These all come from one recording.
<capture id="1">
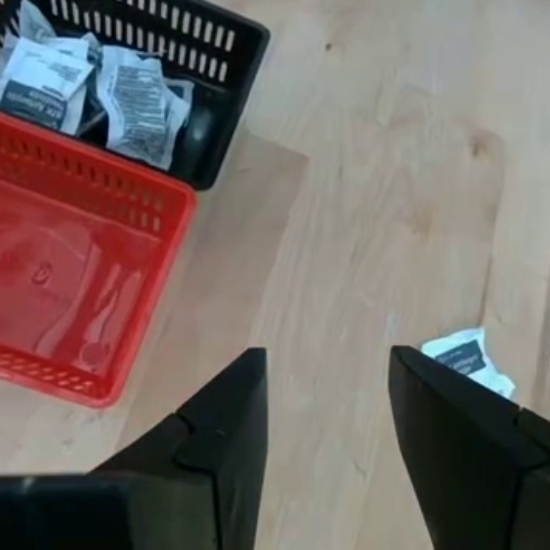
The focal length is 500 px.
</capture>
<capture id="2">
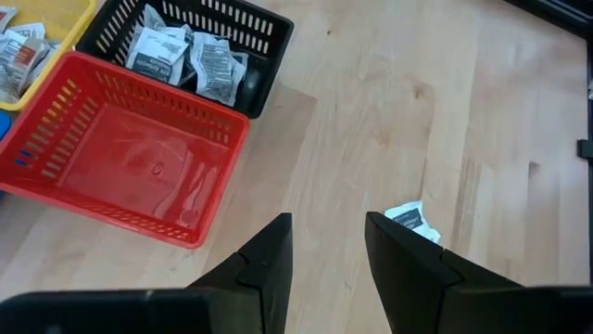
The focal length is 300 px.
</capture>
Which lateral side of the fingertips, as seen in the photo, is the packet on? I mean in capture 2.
left
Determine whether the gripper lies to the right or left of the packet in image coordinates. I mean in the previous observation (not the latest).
right
